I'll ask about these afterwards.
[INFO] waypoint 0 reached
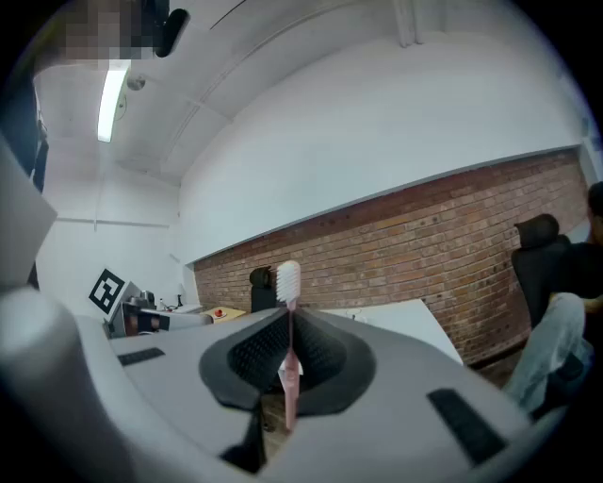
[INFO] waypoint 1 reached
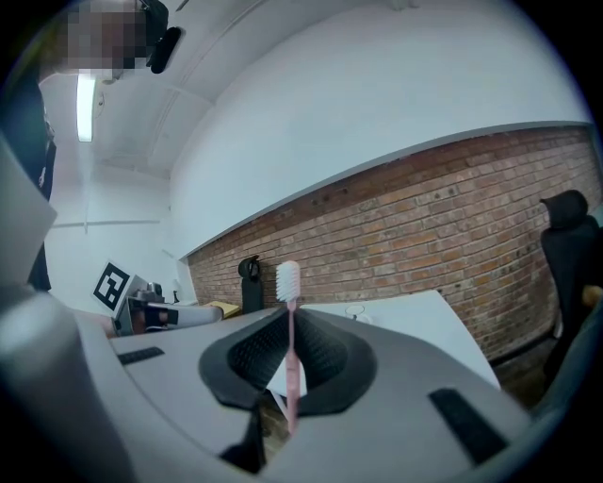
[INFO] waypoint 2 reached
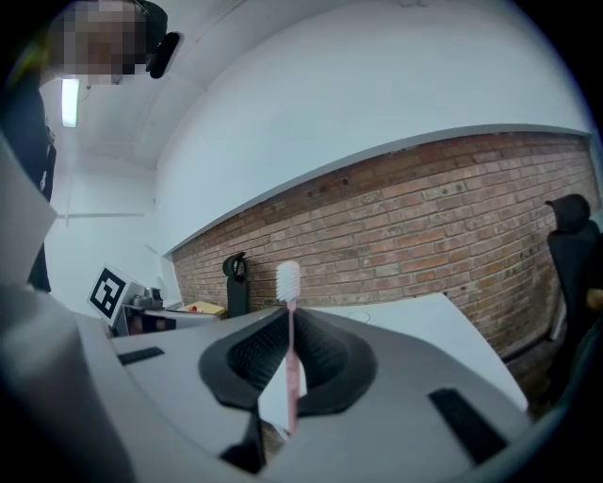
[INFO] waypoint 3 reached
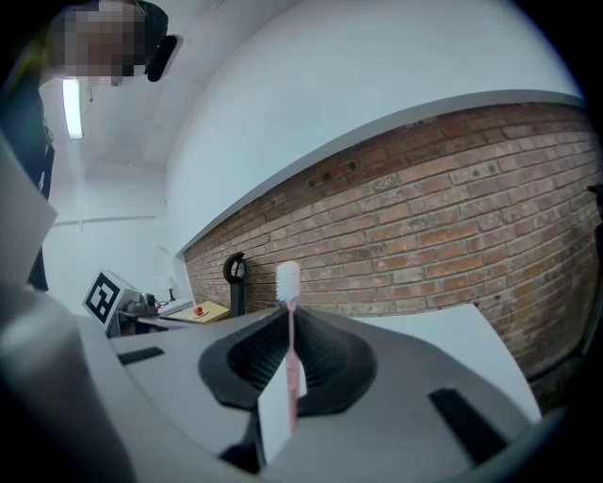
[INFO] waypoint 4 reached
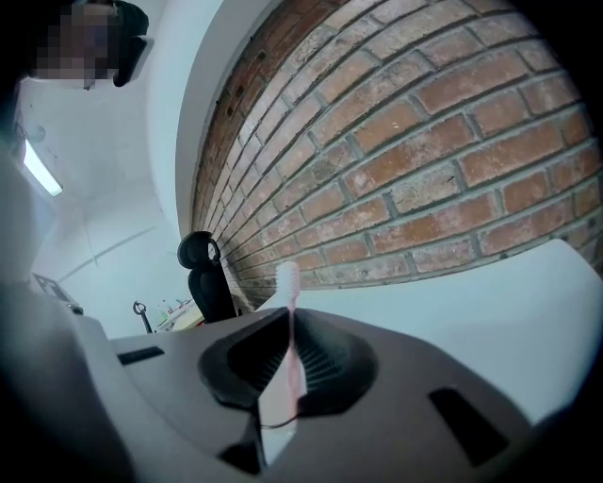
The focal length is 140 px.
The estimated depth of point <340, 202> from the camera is 269 millimeters.
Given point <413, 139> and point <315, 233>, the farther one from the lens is point <315, 233>.
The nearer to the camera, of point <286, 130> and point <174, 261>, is point <286, 130>.
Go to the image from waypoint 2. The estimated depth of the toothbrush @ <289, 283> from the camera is 102 millimeters.
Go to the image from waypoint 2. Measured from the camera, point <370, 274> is 631 millimeters away.
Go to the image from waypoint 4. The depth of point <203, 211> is 799 millimeters.
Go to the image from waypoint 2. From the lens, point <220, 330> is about 67 millimeters away.
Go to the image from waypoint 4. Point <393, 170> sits 188 millimeters from the camera.
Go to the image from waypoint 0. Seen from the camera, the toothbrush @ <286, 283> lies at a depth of 102 millimeters.
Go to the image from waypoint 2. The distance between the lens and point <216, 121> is 857 millimeters.
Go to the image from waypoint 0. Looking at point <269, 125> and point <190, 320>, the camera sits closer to point <190, 320>.
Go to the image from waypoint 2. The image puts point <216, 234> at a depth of 1115 millimeters.
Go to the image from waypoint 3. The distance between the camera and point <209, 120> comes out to 847 millimeters.
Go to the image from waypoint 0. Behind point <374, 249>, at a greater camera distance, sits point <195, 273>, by 1139 millimeters.
